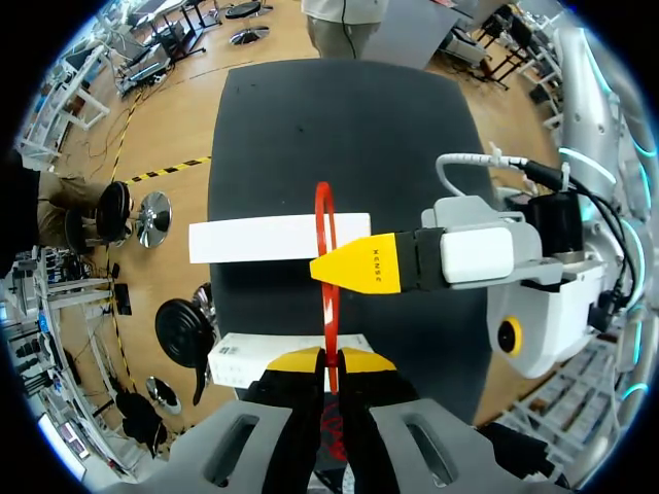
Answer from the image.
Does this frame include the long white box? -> yep
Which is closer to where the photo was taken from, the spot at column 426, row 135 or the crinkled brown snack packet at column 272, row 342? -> I don't see the crinkled brown snack packet anywhere in the frame.
